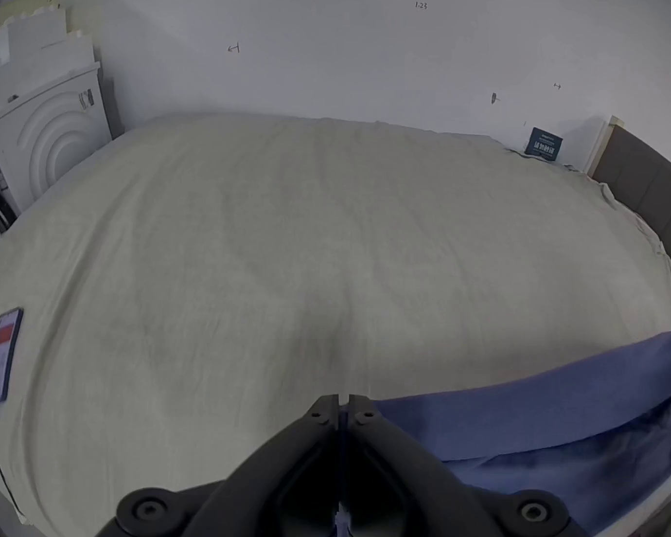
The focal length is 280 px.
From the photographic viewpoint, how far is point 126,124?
3.107ft

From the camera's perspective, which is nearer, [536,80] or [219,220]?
[219,220]

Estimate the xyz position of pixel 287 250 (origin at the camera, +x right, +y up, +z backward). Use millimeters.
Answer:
(-65, 24, -372)

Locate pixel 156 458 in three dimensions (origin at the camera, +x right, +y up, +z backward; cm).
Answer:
(-16.8, -17.4, -18.0)

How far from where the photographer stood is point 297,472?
0.062 m

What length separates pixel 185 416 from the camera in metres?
0.213

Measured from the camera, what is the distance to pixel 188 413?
21.6 centimetres

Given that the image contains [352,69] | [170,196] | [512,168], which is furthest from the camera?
[352,69]

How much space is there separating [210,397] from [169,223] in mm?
299

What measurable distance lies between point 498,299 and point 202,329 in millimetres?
381

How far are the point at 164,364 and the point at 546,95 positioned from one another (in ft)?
4.583

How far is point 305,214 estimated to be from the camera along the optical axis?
43.1cm

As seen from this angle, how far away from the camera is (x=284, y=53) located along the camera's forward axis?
2.572 ft

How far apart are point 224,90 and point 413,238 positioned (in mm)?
978

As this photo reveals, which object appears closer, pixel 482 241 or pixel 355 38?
pixel 482 241

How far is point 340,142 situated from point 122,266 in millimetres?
582

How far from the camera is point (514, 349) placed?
11.27 inches

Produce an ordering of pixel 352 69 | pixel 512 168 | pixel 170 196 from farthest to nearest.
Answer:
1. pixel 352 69
2. pixel 512 168
3. pixel 170 196

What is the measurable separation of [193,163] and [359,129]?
19.67 inches

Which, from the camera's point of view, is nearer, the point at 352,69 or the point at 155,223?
the point at 155,223

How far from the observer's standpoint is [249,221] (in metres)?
0.411

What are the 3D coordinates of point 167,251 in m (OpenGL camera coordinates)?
(-0.245, 0.026, -0.355)

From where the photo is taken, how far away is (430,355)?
27.9cm
